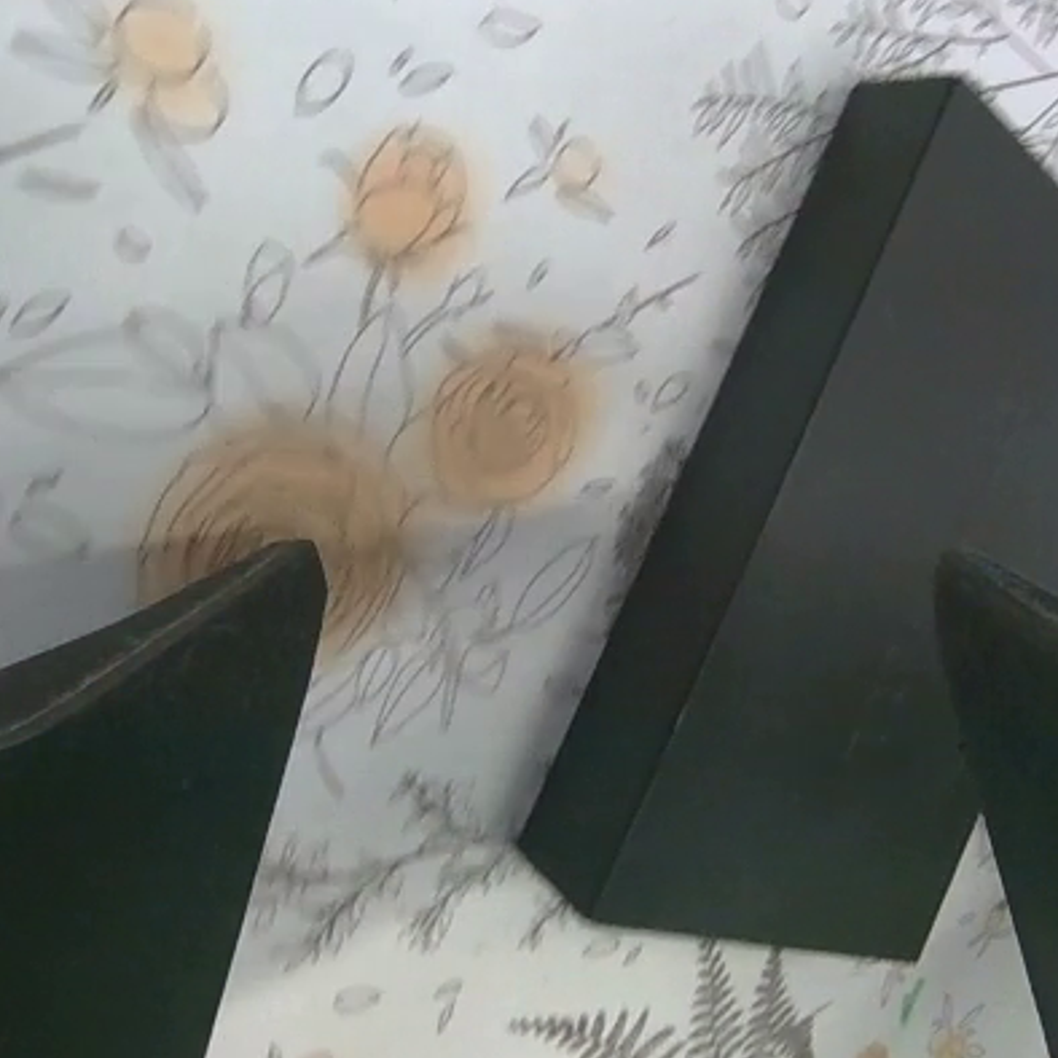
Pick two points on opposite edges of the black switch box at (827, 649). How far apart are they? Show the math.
Real size ~ 15.5 cm
Endpoints: (703, 932), (1040, 168)
Apparent size = sqrt((1040 - 703)**2 + (932 - 168)**2) = 835 px
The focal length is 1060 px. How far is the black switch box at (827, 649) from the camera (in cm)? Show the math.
Distance = focal length * real size / apparent size = 1060 * 15.5 / 835 = 19.7 cm
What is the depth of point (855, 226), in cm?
18.6
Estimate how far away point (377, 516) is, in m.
0.163
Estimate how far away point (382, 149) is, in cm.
15.2
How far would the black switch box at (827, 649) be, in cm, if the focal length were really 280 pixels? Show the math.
Distance = focal length * real size / apparent size = 280 * 15.5 / 835 = 5.2 cm
